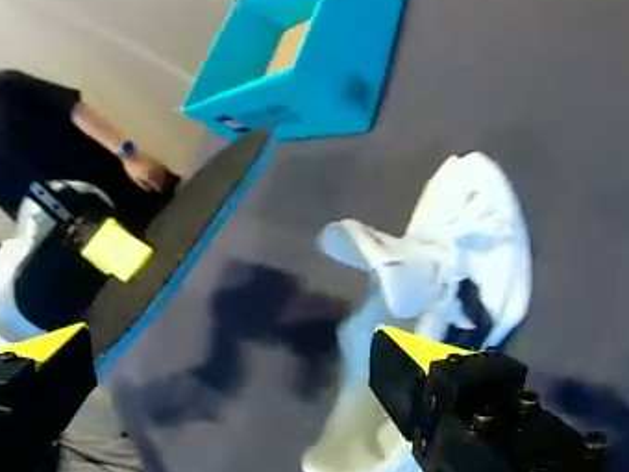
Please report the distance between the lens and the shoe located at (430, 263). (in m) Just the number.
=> 0.247
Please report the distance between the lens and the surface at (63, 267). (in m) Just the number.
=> 0.246
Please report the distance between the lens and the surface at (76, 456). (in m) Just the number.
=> 0.854
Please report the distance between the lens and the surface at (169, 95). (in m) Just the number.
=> 1.779
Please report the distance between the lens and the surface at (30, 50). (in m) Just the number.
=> 1.296
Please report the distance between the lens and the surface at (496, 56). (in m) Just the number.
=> 0.376
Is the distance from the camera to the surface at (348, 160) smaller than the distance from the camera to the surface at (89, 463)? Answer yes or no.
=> yes
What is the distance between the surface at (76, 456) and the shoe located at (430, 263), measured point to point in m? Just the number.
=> 1.149
